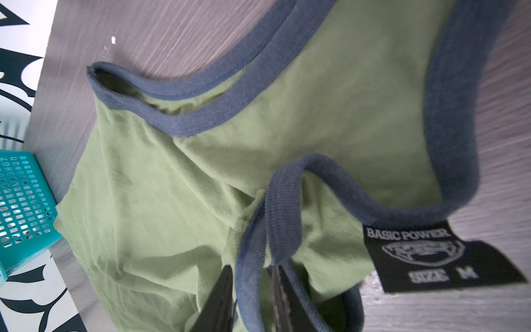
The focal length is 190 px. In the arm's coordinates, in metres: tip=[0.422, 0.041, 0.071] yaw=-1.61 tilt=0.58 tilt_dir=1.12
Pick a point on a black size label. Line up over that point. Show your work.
Black size label: at (436, 258)
Where the gripper would land: (297, 223)
Offset right in the picture: about 0.070 m
Offset up in the picture: about 0.019 m, after correcting for the viewing angle (in raw pixels, the point is below the landing spot)
Picture right, in the arm's axes = (cos(yaw), sin(yaw)) = (cos(-1.61), sin(-1.61)) = (-0.039, -0.999)
Picture up, in the arm's axes = (-sin(yaw), cos(yaw)) = (0.999, -0.039)
Move = offset right * picture right + offset up * picture up = 0.070 * (-0.039, -0.999) + 0.019 * (0.999, -0.039) = (0.016, -0.071) m
Goal = tip + move = (0.422, 0.041) + (0.016, -0.071) = (0.438, -0.030) m
Length of the move = sqrt(0.016^2 + (-0.071)^2) = 0.073 m
Lined up before the move (within 0.02 m)? 0.073 >= 0.02, so no
